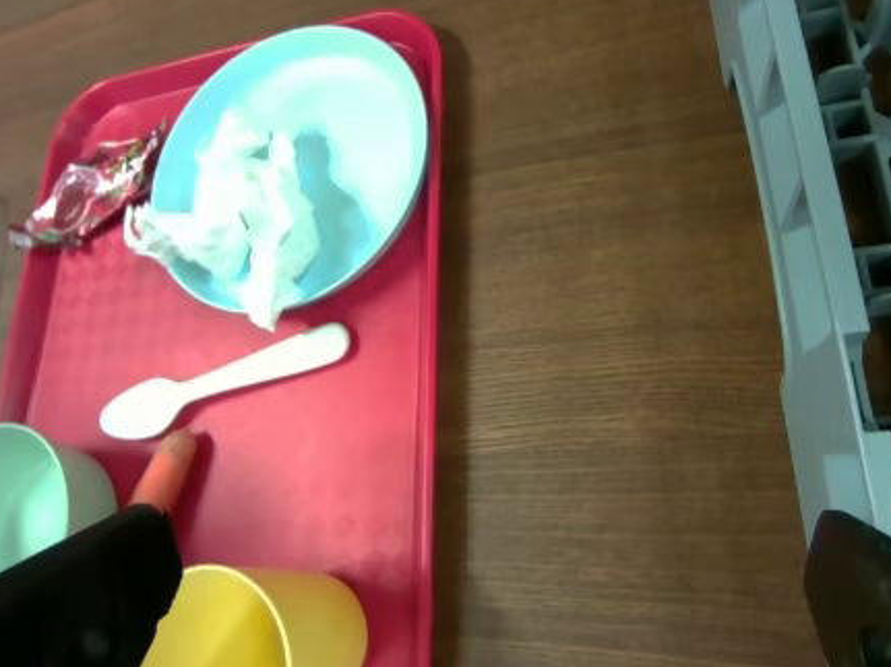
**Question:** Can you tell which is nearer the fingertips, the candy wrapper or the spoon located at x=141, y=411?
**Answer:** The spoon

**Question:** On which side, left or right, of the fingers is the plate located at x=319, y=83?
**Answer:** Left

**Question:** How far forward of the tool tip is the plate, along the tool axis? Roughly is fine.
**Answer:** 37 centimeters

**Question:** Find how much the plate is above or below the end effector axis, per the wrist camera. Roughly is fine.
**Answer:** 2 centimeters up

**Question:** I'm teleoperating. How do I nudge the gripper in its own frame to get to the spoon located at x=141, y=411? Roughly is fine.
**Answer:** 20 centimeters left, 15 centimeters down and 25 centimeters forward

